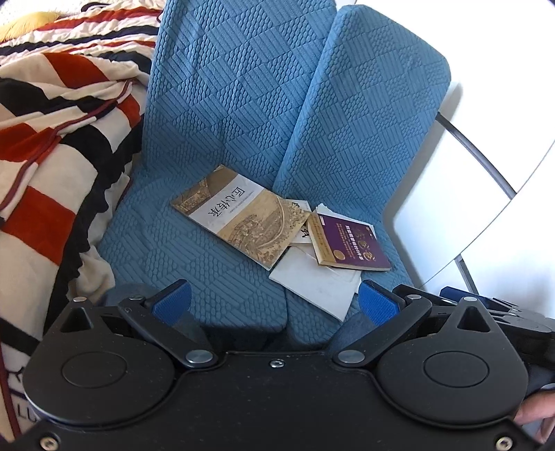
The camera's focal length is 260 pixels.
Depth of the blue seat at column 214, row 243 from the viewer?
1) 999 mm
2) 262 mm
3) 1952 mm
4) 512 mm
4) 512 mm
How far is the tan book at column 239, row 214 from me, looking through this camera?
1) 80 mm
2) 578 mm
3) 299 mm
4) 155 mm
2) 578 mm
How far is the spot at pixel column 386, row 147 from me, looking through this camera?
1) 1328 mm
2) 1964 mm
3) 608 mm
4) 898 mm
3) 608 mm
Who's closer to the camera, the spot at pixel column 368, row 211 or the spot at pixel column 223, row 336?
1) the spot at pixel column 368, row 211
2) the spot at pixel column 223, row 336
2) the spot at pixel column 223, row 336
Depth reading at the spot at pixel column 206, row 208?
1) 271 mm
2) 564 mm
2) 564 mm
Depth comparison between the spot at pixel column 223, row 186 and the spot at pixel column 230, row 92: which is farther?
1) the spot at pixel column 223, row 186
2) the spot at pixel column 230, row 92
1) the spot at pixel column 223, row 186
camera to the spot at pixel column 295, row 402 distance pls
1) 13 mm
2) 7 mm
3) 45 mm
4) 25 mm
3) 45 mm
